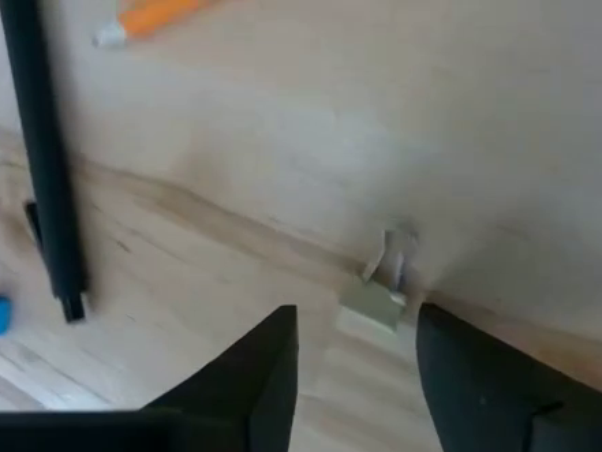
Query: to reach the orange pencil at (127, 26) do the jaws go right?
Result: nope
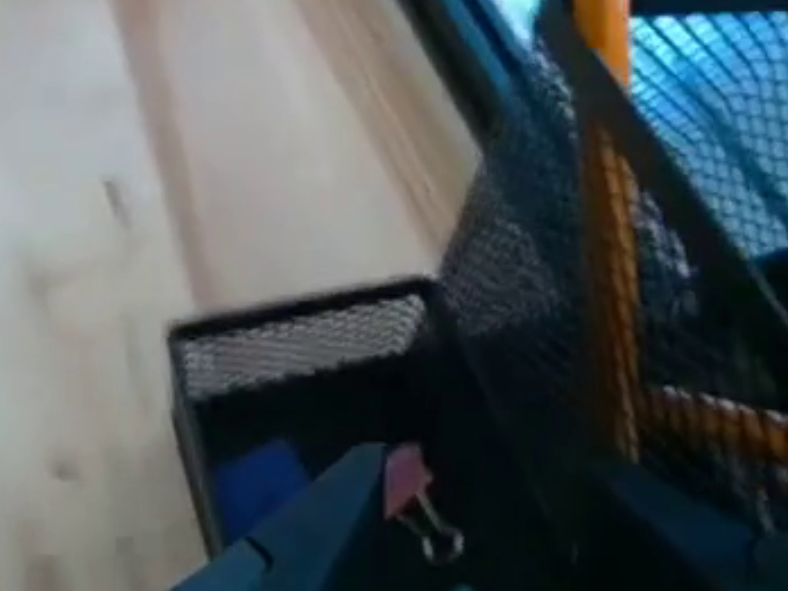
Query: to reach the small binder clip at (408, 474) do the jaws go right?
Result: nope
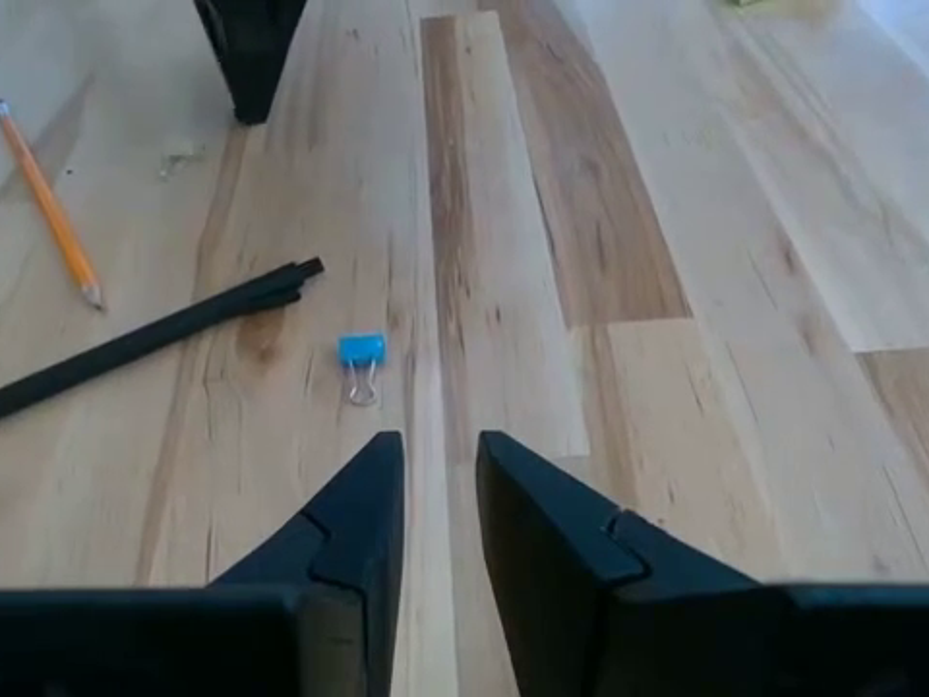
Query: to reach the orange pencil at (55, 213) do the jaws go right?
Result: nope
